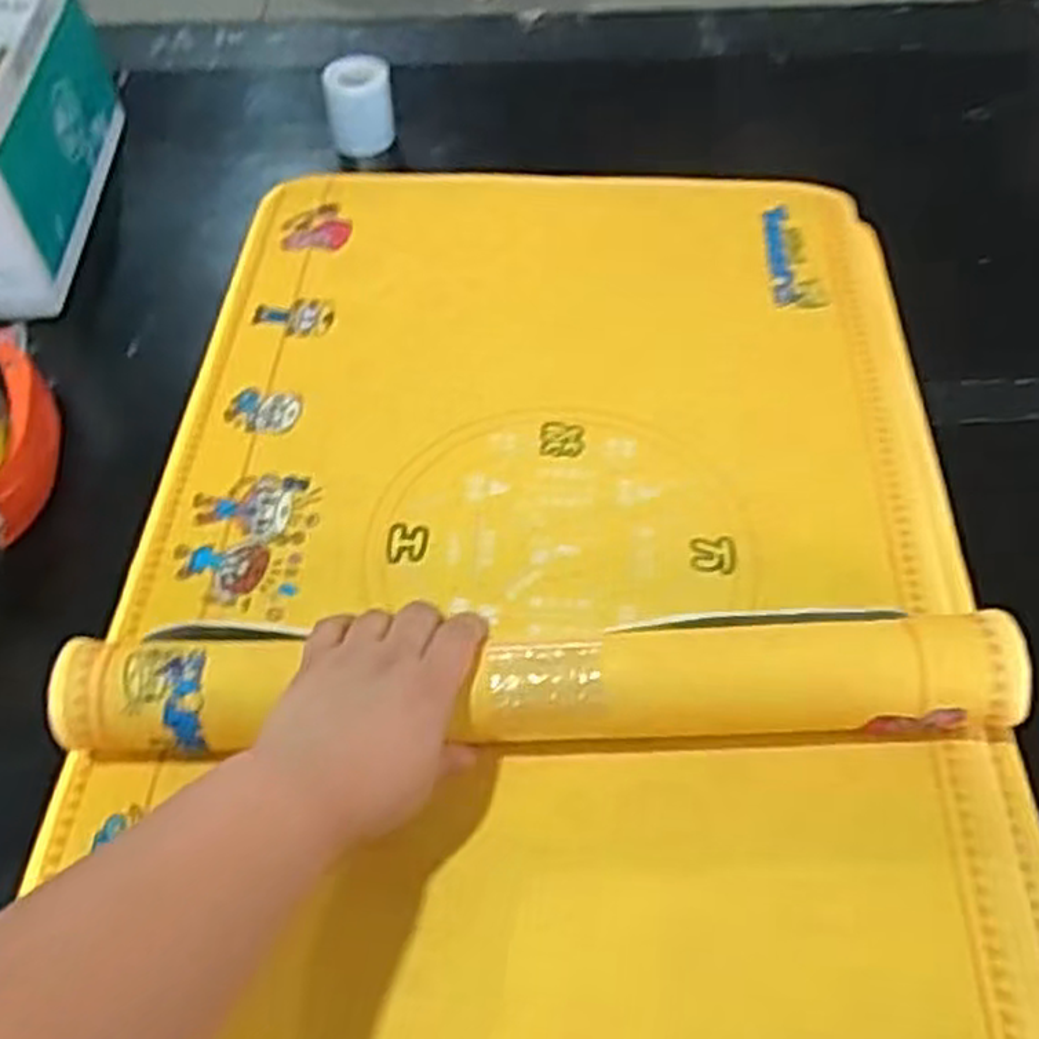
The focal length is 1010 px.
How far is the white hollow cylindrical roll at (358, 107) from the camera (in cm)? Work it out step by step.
Opposite edges: (353, 54), (364, 161)
Physical span ≈ 10.0 cm
Apparent span = √((364 − 353)² + (161 − 54)²) = 108 px
Distance = focal length × physical span ÷ apparent span = 1010 × 10.0 ÷ 108 = 93.5 cm
